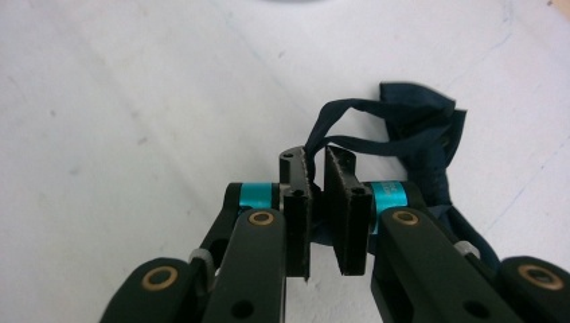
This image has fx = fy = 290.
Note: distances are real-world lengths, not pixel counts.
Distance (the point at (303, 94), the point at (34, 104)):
135 millimeters.
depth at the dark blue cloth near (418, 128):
159 millimeters.
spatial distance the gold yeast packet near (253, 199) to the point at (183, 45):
Not in view.
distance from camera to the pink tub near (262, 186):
Not visible.
